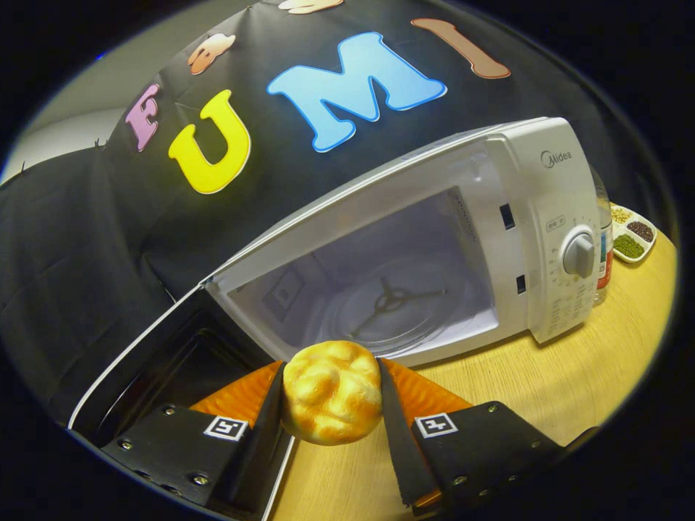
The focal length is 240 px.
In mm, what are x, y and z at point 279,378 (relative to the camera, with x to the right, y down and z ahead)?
(-36, 72, 109)

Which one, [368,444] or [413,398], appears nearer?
[413,398]

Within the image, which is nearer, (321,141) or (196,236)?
(321,141)

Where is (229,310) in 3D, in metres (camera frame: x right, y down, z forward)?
(-0.126, 0.061, 0.227)

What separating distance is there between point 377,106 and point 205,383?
2.013ft

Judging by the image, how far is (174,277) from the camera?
73.5 centimetres

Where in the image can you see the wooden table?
[557, 383]

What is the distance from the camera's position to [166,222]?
64.4cm

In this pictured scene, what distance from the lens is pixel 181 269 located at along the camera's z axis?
715mm

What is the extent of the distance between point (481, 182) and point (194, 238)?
0.788 metres

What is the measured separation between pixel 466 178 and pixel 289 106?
0.524 m

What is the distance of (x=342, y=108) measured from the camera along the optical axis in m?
0.430

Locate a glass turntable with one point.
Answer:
(391, 307)

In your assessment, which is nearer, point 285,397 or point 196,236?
point 285,397

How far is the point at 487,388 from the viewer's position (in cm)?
17.4

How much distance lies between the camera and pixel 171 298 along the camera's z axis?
0.779m

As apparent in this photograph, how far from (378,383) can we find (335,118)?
22.05 inches

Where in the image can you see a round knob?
(580,253)

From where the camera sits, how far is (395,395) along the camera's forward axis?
9.0 cm

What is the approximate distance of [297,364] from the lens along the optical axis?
4.55 inches

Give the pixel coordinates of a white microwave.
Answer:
[544, 217]
